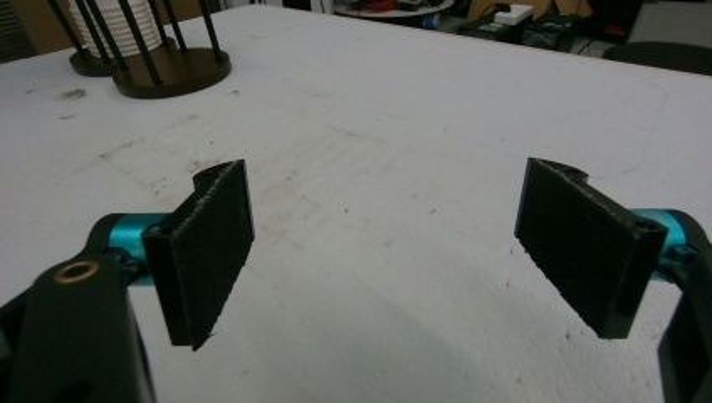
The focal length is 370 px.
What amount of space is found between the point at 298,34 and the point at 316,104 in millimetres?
207

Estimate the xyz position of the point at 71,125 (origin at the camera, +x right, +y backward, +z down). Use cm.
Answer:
(-22.5, -28.6, -6.0)

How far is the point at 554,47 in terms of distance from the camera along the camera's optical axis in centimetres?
141.9

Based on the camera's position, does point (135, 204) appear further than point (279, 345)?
Yes

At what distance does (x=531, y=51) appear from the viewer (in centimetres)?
36.8

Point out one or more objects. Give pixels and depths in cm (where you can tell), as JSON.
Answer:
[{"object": "rack", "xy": [172, 71], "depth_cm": 34.1}, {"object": "white cup", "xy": [123, 29]}]

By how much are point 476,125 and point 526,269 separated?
12.9 cm

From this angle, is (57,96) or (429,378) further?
(57,96)

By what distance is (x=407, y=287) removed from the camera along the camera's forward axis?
15.3 centimetres

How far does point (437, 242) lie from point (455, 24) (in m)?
2.873

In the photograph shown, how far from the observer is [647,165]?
0.211m

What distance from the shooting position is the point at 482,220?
182mm

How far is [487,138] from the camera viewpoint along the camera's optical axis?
0.242 m

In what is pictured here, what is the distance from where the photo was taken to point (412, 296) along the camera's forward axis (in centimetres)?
15.0

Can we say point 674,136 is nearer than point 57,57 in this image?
Yes

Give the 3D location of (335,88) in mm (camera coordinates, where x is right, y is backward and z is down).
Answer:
(-18, -318, -98)

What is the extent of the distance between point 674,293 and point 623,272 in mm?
103

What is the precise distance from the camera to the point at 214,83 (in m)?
0.337
